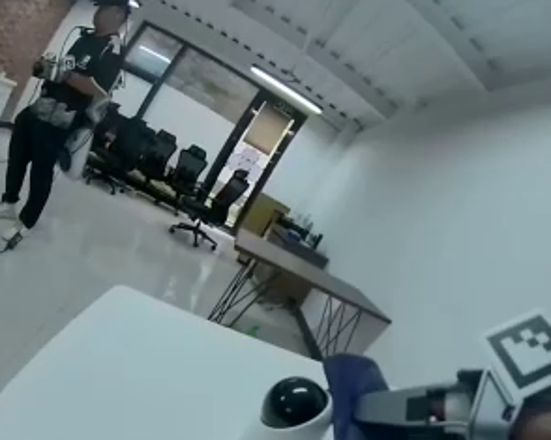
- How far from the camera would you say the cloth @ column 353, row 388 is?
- ~0.22 m.
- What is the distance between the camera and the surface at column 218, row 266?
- ~3.34 m.
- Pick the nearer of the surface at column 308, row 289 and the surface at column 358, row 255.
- The surface at column 358, row 255.
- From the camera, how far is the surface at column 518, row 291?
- ~0.85 m.
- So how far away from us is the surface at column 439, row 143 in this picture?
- ~2.18 m.
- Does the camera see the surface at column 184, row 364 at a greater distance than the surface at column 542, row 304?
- Nope.
